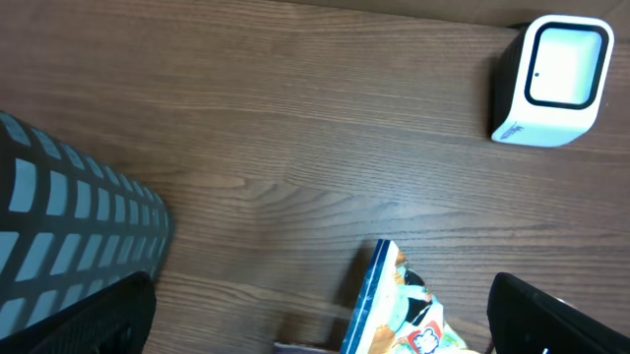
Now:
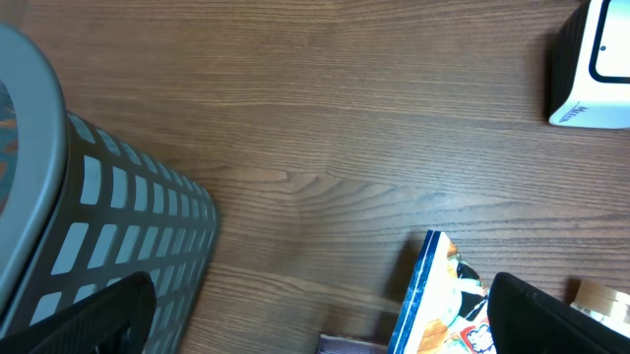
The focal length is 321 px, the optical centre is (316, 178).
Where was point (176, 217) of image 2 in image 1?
[124, 225]
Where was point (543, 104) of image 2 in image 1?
[487, 122]
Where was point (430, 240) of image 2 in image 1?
[380, 249]
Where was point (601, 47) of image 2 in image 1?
[535, 74]
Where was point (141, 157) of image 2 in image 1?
[85, 161]
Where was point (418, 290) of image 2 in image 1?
[368, 297]
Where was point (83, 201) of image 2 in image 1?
[12, 208]
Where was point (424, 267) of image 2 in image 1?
[374, 275]
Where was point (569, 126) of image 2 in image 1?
[508, 143]
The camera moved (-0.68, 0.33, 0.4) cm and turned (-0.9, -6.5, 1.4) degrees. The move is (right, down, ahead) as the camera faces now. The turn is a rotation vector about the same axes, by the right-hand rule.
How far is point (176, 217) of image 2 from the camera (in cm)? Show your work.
Match in image 1: (124, 225)
Lens distortion: small
Corrected for the turn = (124, 225) rotated by (0.9, 6.5, -1.4) degrees = (172, 221)
Shift in x = 172 - 176 = -4 px, too small to triangulate
Depth by eye ≈ 26.8 cm
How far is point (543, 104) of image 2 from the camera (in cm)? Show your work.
Match in image 1: (487, 122)
Lens distortion: small
Corrected for the turn = (487, 122) rotated by (0.9, 6.5, -1.4) degrees = (536, 108)
Shift in x = 536 - 543 = -7 px, too small to triangulate
Depth by eye ≈ 37.0 cm
